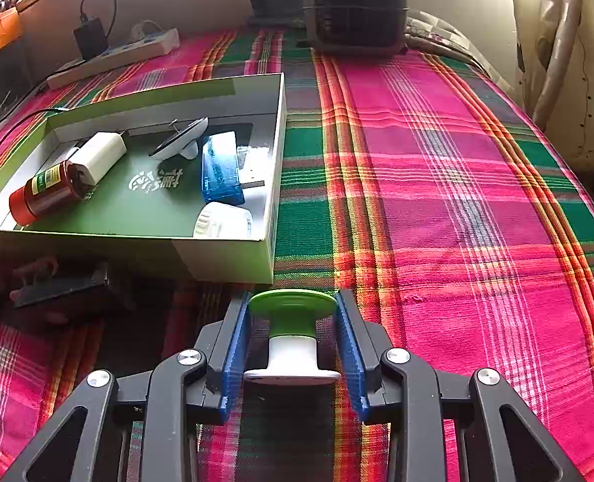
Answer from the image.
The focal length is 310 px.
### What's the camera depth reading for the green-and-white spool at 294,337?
10.0 cm

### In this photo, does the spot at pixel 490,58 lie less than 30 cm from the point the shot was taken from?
No

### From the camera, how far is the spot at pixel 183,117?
21.6 cm

